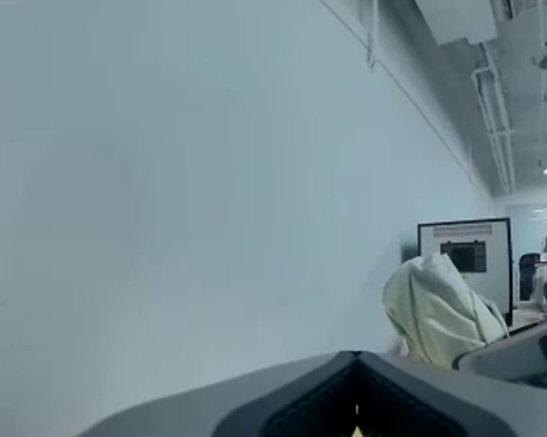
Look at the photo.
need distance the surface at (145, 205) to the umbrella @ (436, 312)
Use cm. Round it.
52

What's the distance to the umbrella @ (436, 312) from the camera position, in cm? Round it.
19

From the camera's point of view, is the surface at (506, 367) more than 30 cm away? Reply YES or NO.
NO.

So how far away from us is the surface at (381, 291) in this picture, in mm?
997

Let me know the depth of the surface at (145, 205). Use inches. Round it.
20

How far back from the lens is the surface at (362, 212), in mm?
970

